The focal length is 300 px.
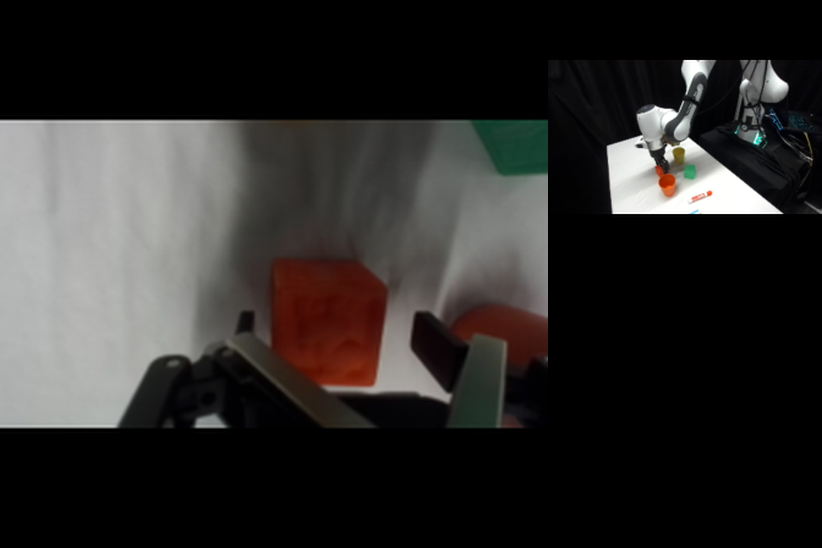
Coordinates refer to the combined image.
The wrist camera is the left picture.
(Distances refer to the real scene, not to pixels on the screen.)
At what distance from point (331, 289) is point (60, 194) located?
17.0 centimetres

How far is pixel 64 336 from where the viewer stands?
20.4 cm

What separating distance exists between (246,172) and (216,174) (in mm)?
17

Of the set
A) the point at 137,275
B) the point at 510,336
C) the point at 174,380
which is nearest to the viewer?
the point at 174,380

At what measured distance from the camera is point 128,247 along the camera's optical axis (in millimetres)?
187

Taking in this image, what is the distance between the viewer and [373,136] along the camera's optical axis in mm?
171

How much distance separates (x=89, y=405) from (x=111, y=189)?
0.16 m

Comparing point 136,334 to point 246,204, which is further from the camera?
point 136,334

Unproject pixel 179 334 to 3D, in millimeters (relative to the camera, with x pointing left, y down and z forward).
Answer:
(66, 39, 204)

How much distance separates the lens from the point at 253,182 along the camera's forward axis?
177 millimetres

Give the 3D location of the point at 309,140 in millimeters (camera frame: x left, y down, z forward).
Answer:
(-20, -80, 171)

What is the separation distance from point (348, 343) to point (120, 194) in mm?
157

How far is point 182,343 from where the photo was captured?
0.21 metres

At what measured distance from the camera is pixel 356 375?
15.5 cm

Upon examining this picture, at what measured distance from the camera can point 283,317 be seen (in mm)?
144

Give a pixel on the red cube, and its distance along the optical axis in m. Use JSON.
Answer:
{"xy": [323, 319], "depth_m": 0.146}

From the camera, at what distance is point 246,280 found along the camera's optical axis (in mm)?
194

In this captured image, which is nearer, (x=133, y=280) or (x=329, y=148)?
(x=329, y=148)
